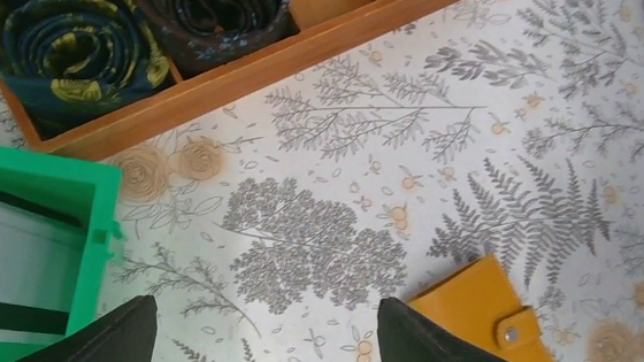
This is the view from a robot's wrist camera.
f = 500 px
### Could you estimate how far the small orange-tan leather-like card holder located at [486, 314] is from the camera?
About 33.0 centimetres.

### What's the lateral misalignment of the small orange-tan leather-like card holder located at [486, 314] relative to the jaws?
Maybe 14.4 centimetres to the right.

